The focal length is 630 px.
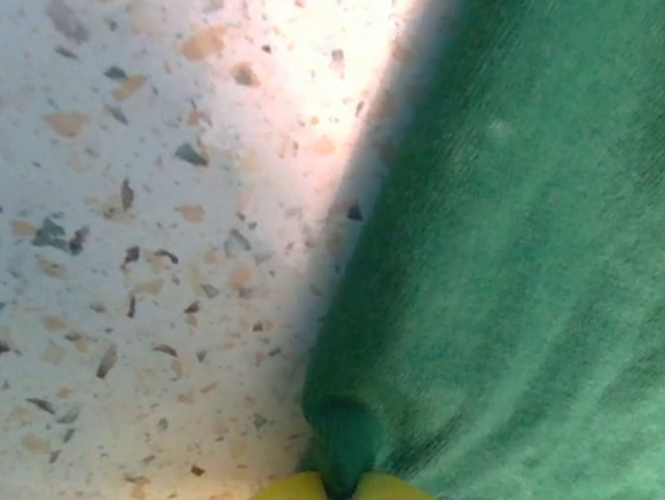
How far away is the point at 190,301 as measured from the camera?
0.080 meters

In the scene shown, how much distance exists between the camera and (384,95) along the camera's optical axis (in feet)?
0.263

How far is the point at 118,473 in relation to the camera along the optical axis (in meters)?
0.085

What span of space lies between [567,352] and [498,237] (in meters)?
0.029

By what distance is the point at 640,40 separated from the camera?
9.0cm

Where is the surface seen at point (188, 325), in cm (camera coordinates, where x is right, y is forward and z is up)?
(-1.9, 8.1, -1.0)

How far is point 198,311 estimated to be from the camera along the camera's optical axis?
3.18 inches

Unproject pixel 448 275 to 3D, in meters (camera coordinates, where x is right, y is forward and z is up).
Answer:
(0.017, 0.089, -0.004)

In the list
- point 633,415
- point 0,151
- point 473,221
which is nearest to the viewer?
point 0,151

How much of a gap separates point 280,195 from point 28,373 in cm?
3.8

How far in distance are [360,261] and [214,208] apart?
0.87 inches

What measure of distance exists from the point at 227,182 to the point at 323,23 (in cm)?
2.2

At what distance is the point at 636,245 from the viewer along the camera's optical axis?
0.102 metres

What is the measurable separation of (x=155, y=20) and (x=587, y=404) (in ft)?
0.306

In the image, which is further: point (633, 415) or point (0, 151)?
point (633, 415)

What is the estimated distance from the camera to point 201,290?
80mm

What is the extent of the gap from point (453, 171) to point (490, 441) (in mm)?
49

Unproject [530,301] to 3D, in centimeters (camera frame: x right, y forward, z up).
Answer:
(3.1, 9.8, -0.8)

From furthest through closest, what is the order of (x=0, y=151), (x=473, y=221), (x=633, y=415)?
(x=633, y=415) → (x=473, y=221) → (x=0, y=151)

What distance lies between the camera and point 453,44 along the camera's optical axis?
0.265 ft

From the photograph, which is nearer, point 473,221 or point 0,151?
point 0,151

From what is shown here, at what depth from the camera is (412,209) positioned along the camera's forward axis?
8.5 centimetres

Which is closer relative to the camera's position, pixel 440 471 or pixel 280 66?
pixel 280 66
